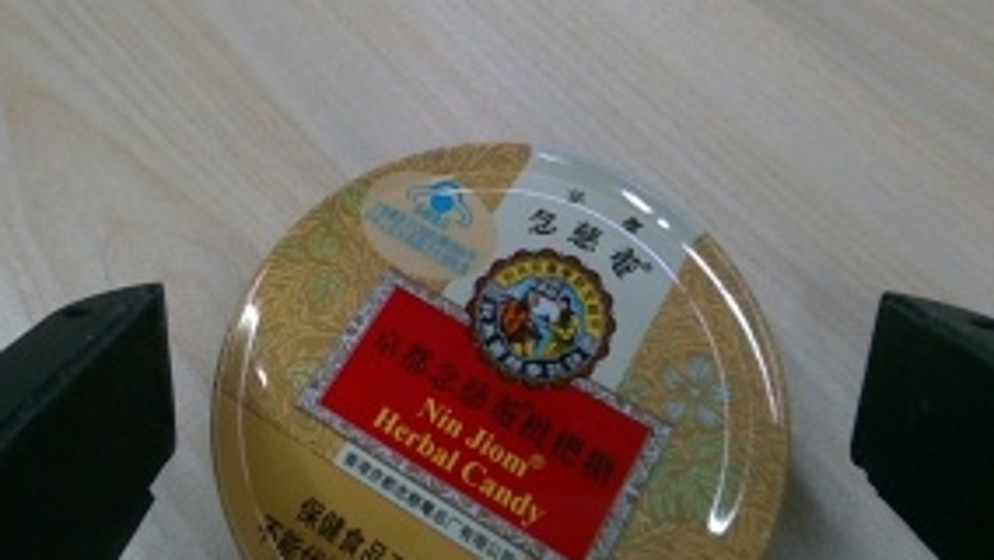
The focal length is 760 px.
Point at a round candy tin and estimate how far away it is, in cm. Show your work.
Location: (502, 418)
Endpoints: (215, 406), (785, 414)
Size in pixels = √((785 - 215)² + (414 - 406)²) = 570 px
True size ≈ 6.9 cm
Depth = focal length × true size / size in pixels = 760 × 6.9 / 570 = 9.2 cm
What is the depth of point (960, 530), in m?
0.074
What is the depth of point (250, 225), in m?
0.129
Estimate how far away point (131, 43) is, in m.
0.145
